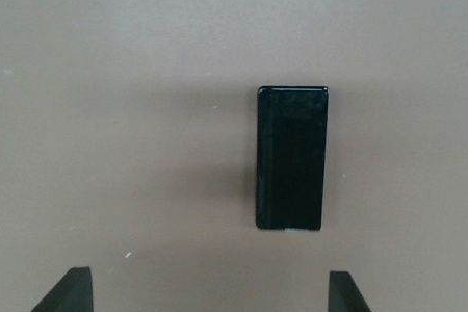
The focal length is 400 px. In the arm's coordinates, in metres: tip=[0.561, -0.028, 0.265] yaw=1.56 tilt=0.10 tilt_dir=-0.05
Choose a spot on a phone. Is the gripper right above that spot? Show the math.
Phone: pixel (293, 158)
Where the gripper would land: (228, 136)
Error right in the picture ≈ 0.067 m
Error up in the picture ≈ -0.020 m
Picture right, in the arm's axes = (cos(yaw), sin(yaw)) = (cos(1.56), sin(1.56)) = (0.011, 1.000)
Picture up, in the arm's axes = (-sin(yaw), cos(yaw)) = (-1.000, 0.011)
Move = error right · picture right + error up · picture up = 0.067 · (0.011, 1.000) + (-0.020) · (-1.000, 0.011) = (0.021, 0.067) m
Target = tip + move = (0.561, -0.028) + (0.021, 0.067) = (0.582, 0.039) m
Length of the move = √(0.021² + 0.067²) = 0.070 m
Lined up (within 0.02 m)? 0.070 ≥ 0.02, so no
